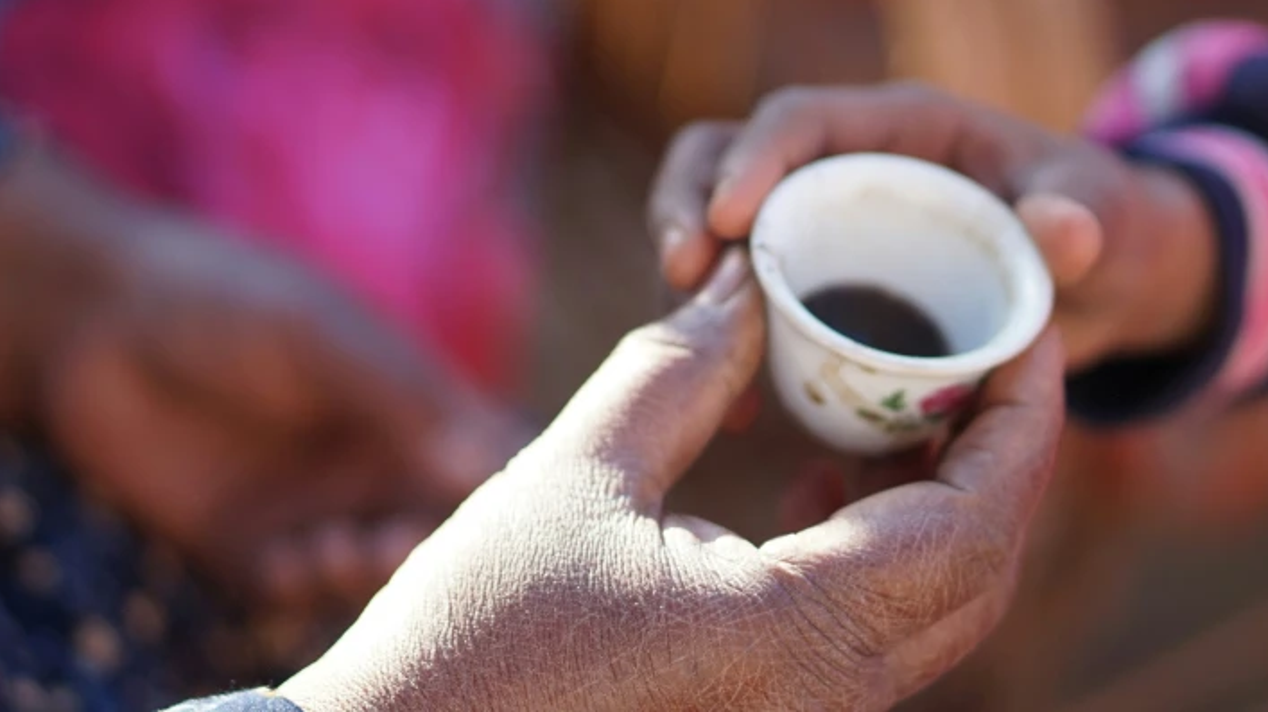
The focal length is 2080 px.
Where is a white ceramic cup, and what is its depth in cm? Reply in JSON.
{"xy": [906, 262], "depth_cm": 43.8}
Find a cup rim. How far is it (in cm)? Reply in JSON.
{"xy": [904, 364], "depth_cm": 39.4}
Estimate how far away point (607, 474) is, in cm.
39.0
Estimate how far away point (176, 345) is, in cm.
56.7
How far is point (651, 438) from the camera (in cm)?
39.9
